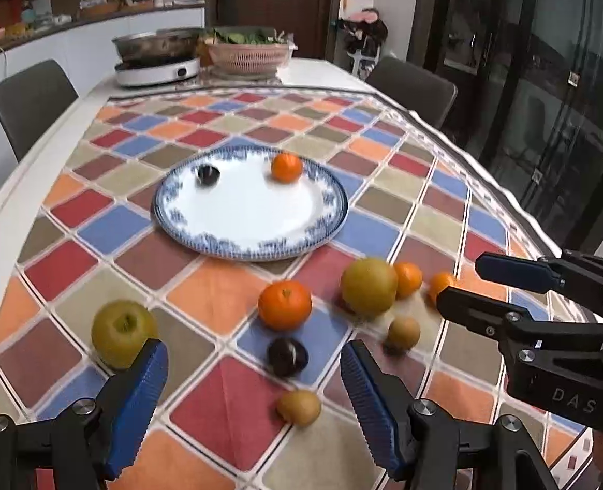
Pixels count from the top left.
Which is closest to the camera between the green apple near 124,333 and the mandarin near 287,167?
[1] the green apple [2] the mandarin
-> [1] the green apple
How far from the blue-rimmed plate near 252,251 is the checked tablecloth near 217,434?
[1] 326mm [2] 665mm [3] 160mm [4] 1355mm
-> [3] 160mm
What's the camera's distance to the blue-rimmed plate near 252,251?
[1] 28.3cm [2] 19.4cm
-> [1] 28.3cm
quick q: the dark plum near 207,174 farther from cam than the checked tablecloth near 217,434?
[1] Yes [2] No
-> [1] Yes
